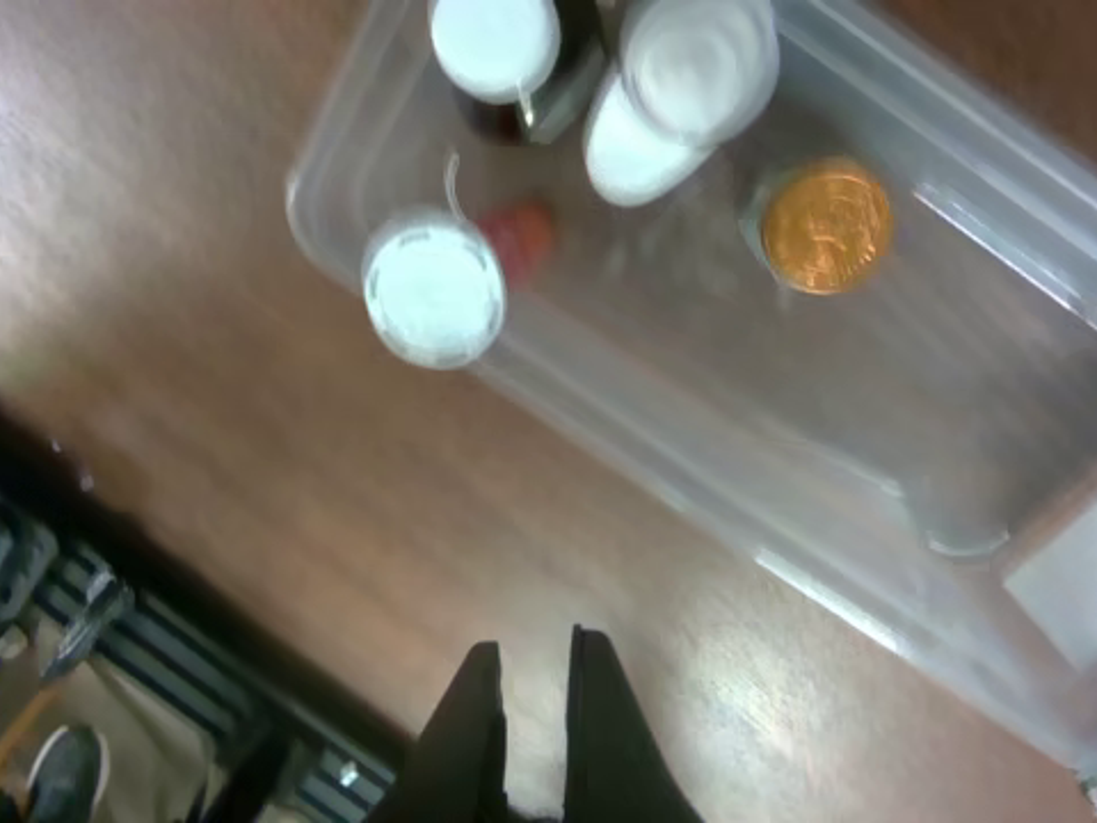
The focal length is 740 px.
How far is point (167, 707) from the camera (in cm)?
39.4
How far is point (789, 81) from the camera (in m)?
0.273
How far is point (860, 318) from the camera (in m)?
0.296
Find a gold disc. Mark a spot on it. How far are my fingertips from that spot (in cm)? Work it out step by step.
Where the fingertips would meet: at (505, 681), depth ≈ 9.5 cm
Gold disc: at (826, 218), depth ≈ 23.6 cm
Forward = object depth − fingertip depth = 23.6 − 9.5 = 14.1 cm
Right of the fingertips ≈ 10.2 cm
Down from the fingertips ≈ -9.6 cm
Total distance = √(forward² + right² + down²) = √(14.1² + 10.2² + (-9.6)²) = 19.9 cm
